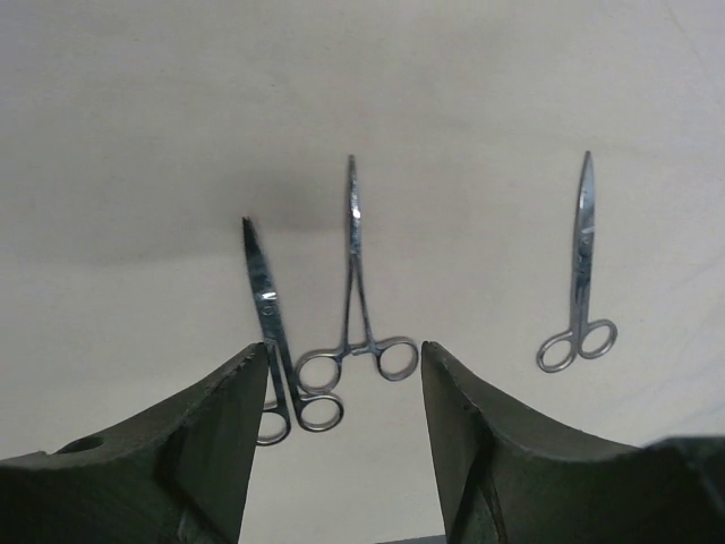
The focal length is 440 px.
Distance of the point at (617, 127) from the lens? In millimeters, please. Roughly is fine. Say it as you would aloud.
Answer: two hundred millimetres
Find the depth of the point at (119, 102). In millimeters, please. Roughly is fine. Say it as you would aloud.
Answer: one hundred fifty millimetres
I'm checking: the point at (523, 270) further than 100 millimetres from the camera? Return a boolean.
Answer: true
At what distance from the camera does the point at (546, 265) appear? In millimeters, please. Roughly is fine. Say it as you would aloud.
Answer: two hundred thirty-one millimetres
The point at (583, 390) is how far from the camera? In millimeters, please. Roughly is fine. Say it as you would aloud.
Answer: two hundred ninety-one millimetres
Give me the depth of the point at (374, 484). In millimeters, please. Roughly is fine. Say it as you would aloud.
Answer: two hundred eighty-seven millimetres
What's the z-distance of the point at (192, 340) from the camera? In millimeters, please. Roughly is fine. Say it as you would aloud.
Answer: two hundred two millimetres
Give the 3D distance separating the point at (617, 127) and the point at (546, 265). In millimeters, please. Roughly is fine. Say it as you would aloud.
Answer: seventy-three millimetres
